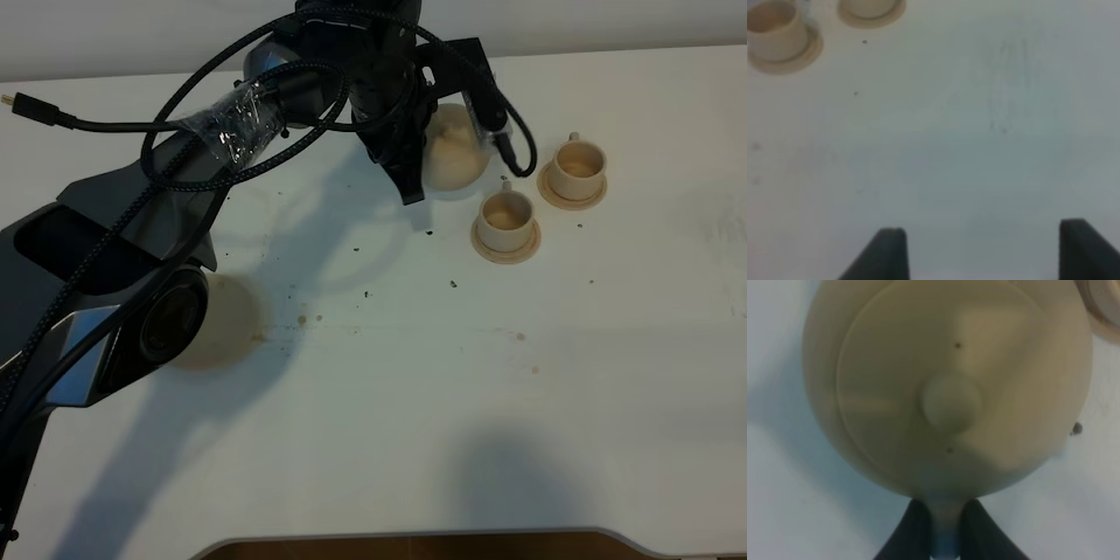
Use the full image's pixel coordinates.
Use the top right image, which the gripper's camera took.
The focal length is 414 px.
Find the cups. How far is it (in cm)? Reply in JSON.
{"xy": [774, 28], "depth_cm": 45.9}
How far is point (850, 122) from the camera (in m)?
0.412
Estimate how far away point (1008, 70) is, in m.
0.447
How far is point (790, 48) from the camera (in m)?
0.447
